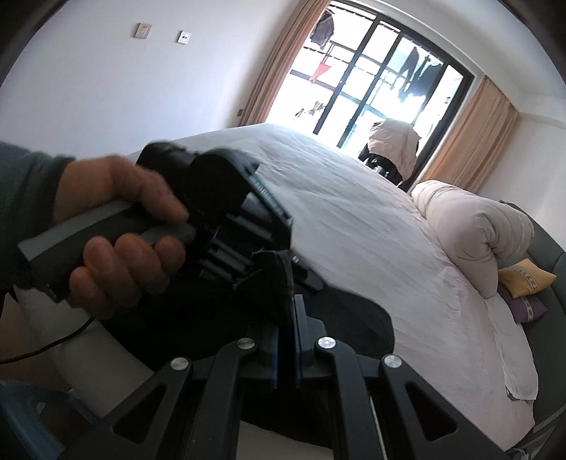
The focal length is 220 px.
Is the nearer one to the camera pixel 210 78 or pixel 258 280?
pixel 258 280

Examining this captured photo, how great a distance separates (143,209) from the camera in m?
0.12

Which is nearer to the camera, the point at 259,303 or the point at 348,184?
the point at 259,303

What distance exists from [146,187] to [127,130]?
171.7 centimetres

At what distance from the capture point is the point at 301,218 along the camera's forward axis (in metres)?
0.51

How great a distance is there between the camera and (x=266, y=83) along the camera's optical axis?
7.342 ft

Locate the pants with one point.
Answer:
[339,318]

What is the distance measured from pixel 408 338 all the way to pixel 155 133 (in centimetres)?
209.2

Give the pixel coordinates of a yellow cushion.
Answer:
(527, 279)

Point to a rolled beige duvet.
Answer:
[474, 226]

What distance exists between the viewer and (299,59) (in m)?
2.32

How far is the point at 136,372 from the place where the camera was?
15.7 cm

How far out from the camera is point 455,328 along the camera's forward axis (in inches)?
18.91

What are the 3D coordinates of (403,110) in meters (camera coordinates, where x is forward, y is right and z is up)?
(2.304, 1.674, 1.863)

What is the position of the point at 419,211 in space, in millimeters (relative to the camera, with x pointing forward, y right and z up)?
(1335, 962, 237)

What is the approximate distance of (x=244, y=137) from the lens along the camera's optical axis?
773mm

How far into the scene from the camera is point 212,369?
0.224ft

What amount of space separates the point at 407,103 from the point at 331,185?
2.76 m

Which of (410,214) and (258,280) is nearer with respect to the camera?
(258,280)

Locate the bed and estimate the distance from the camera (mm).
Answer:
(353, 226), 608 mm

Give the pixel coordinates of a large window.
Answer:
[374, 88]

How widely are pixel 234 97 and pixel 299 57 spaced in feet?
4.11
